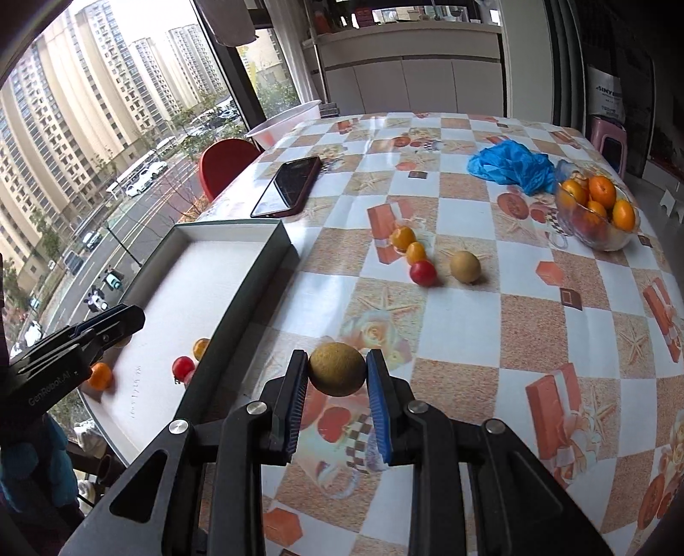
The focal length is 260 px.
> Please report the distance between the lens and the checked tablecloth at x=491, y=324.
17.7 cm.
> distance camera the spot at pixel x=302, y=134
53.8 cm.
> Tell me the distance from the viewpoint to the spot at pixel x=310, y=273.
25.9 cm.
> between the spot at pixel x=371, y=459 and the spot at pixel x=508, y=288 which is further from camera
The spot at pixel x=508, y=288.
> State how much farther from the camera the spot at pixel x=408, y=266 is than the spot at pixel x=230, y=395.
3.4 cm.
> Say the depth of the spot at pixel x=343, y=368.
10.5 cm.
